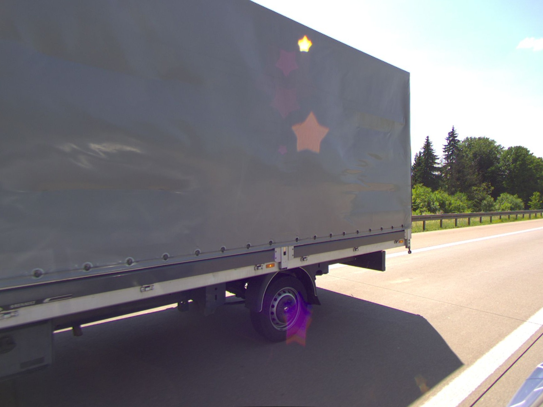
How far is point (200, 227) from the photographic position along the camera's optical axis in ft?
8.80

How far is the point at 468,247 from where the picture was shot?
1053cm

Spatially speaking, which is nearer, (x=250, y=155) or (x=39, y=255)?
(x=39, y=255)

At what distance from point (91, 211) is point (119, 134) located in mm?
527

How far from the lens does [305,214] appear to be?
3391 mm

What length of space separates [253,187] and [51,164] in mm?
1495

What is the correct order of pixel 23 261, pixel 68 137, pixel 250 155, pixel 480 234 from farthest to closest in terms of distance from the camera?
pixel 480 234
pixel 250 155
pixel 68 137
pixel 23 261

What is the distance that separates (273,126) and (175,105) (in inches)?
36.6

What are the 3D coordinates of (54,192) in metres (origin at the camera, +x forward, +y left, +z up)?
(2.22, 1.41, 0.07)

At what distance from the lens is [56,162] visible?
2.25m

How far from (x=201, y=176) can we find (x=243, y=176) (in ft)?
1.28

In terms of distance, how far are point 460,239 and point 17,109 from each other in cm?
1370

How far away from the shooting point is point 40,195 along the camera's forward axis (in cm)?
220

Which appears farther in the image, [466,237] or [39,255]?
[466,237]

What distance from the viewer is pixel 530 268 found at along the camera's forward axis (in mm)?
7352

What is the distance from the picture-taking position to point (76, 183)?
231 cm

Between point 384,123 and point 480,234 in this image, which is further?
point 480,234

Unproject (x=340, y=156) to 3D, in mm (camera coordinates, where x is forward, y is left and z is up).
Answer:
(3665, -755, 498)

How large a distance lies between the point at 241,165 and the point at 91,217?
119cm

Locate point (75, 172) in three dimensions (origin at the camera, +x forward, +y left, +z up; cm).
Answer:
(229, 132, 20)

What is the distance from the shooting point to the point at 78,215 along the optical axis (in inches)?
89.9

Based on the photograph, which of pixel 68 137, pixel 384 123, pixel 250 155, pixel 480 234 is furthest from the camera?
pixel 480 234

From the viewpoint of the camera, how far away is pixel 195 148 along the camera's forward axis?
258 centimetres
